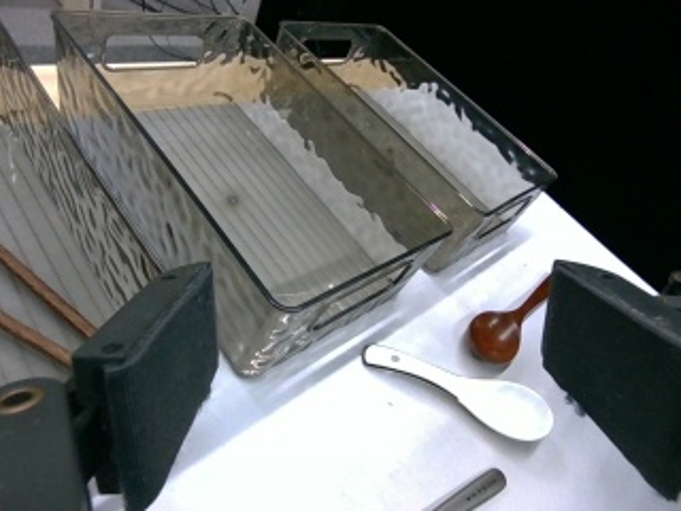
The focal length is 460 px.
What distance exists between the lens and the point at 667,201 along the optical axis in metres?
0.883

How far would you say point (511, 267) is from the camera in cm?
44.7

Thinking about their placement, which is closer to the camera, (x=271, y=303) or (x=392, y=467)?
(x=271, y=303)

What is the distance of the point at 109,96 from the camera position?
0.272 m

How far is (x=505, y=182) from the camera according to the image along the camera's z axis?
1.555 ft

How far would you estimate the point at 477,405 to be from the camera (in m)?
0.307

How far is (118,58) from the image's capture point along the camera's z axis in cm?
34.7

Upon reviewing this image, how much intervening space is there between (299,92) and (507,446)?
12.08 inches

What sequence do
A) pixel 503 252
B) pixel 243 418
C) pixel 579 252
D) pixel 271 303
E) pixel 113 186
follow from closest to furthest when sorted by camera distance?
pixel 271 303 < pixel 243 418 < pixel 113 186 < pixel 503 252 < pixel 579 252

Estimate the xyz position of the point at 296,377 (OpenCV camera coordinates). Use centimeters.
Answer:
(-2.6, 7.4, 28.1)

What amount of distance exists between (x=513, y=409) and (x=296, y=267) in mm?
179

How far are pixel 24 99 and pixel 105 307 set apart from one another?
0.438ft

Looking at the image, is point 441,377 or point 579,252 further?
point 579,252

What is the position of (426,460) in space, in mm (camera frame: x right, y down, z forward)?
(53, 125, 280)

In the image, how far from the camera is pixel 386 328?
1.099ft

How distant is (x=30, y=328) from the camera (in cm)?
22.8

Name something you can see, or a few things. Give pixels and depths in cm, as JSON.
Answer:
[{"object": "small wooden spoon", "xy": [501, 326], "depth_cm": 35.3}]

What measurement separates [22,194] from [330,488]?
254 mm
